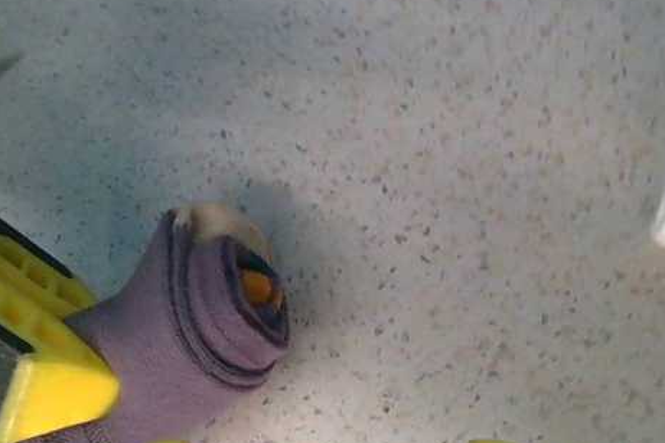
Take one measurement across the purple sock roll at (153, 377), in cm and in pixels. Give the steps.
Actual size ≈ 5.3 cm
Edge pixels: (82, 312), (202, 423)
Size in pixels = √((202 − 82)² + (423 − 312)²) = 163 px
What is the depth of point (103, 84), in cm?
29.0
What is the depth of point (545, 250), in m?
0.190
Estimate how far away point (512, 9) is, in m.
0.218
